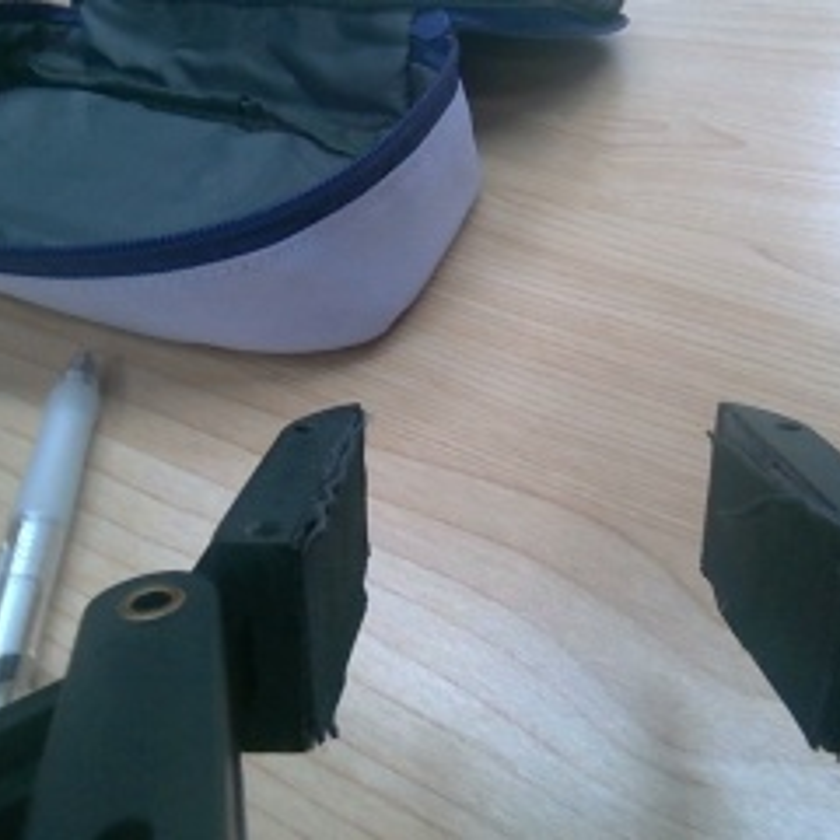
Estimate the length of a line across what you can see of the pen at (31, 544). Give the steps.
Physical size ≈ 1.1 cm
Edge pixels: (8, 538), (62, 553)
Size in the image = √((62 - 8)² + (553 - 538)²) = 56 px
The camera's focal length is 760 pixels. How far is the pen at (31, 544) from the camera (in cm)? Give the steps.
Depth = focal length · physical size / size in the image = 760 · 1.1 / 56 = 14.9 cm
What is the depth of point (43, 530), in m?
0.160
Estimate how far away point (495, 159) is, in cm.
24.6
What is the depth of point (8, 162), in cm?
25.3
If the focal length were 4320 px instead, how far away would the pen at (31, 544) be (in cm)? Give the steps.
Depth = focal length · physical size / size in the image = 4320 · 1.1 / 56 = 84.9 cm
